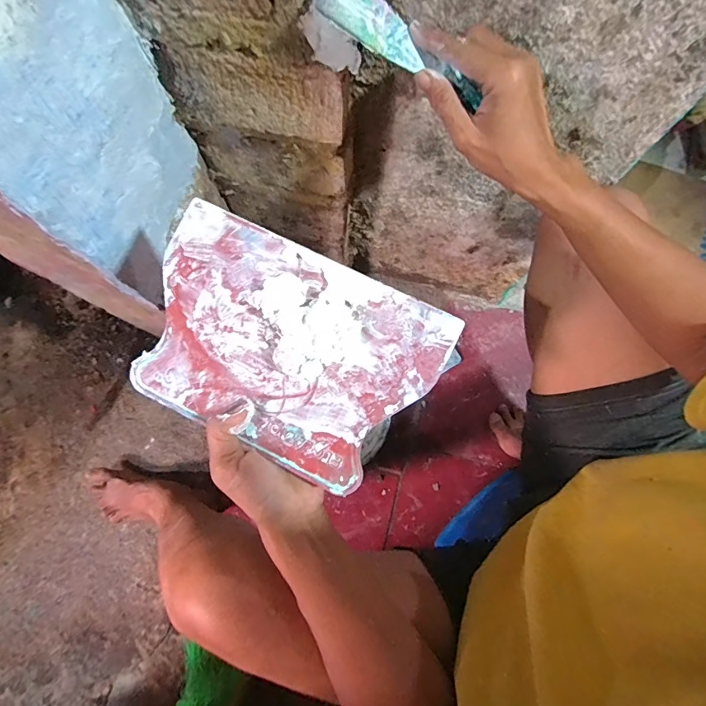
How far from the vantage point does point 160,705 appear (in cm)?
64.0

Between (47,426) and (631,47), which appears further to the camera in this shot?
(47,426)

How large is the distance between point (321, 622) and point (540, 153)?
15.02 inches

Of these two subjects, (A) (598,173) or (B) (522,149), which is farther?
(A) (598,173)

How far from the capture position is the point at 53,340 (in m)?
0.838

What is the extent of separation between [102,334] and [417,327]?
76.8 cm

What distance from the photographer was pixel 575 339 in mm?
437

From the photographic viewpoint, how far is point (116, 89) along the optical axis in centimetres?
33.2

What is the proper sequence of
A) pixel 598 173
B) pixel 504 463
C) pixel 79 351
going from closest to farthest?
pixel 598 173 < pixel 504 463 < pixel 79 351

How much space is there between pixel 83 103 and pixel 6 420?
738 millimetres

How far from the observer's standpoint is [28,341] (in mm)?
845

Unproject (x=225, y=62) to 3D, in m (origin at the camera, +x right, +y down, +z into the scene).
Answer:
(-0.107, -0.245, 0.354)

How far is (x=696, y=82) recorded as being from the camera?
32.2 centimetres

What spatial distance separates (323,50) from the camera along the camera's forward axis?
319 millimetres

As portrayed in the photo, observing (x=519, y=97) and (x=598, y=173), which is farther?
(x=598, y=173)

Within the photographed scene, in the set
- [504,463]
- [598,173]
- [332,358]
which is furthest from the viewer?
[504,463]

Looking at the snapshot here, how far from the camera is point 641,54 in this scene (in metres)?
0.314

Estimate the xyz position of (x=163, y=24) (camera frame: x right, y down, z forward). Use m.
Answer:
(-0.148, -0.257, 0.329)

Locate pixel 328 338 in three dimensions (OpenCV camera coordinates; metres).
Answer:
(-0.017, -0.010, 0.280)

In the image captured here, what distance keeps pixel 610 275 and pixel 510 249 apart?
27.0 cm

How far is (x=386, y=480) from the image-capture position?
72.8cm

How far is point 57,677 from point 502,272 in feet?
3.059

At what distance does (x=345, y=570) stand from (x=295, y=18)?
15.77 inches
